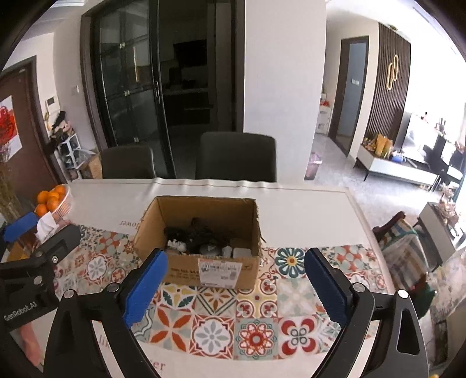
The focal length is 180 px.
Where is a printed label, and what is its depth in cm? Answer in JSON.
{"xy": [220, 269], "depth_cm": 30.2}
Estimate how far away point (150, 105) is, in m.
1.362
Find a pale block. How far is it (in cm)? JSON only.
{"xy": [242, 251], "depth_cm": 41.6}
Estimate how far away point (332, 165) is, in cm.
230.0
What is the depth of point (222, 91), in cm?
134.8
